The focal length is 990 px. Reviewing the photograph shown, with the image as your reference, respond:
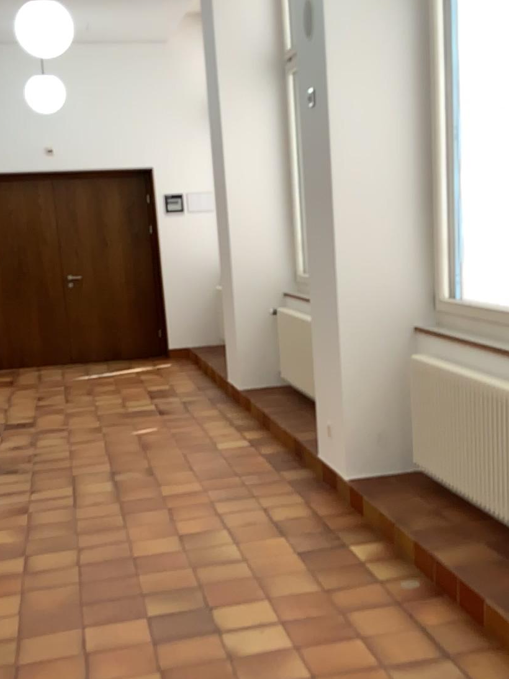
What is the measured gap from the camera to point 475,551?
4156 millimetres

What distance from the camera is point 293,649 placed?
3.47 metres

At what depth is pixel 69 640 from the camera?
3693mm

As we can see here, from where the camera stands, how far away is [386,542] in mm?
4532

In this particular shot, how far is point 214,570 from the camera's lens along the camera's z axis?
14.2ft
